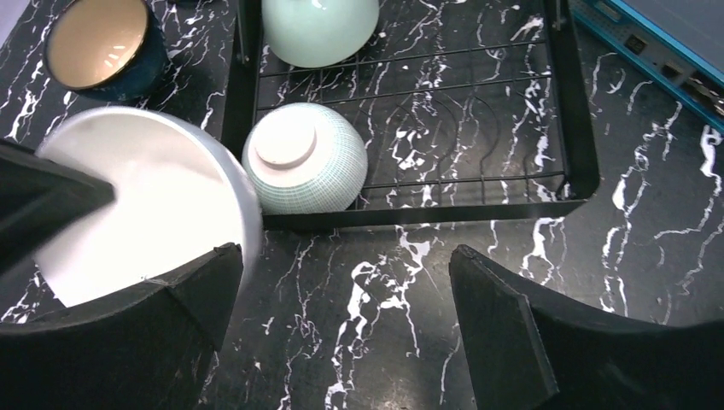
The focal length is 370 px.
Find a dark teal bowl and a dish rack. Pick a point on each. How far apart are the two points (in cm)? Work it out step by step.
Dark teal bowl: pixel (104, 55), depth: about 36.4 cm
Dish rack: pixel (458, 93), depth: about 35.7 cm
Gap in the image plane: about 35.2 cm
Depth gap = 36.4 - 35.7 = 0.7 cm
Total distance = sqrt(gap in the image plane^2 + depth gap^2) = sqrt(35.2^2 + 0.7^2) = 35.2 cm
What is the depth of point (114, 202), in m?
0.215
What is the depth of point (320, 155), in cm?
28.5
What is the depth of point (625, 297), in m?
0.287
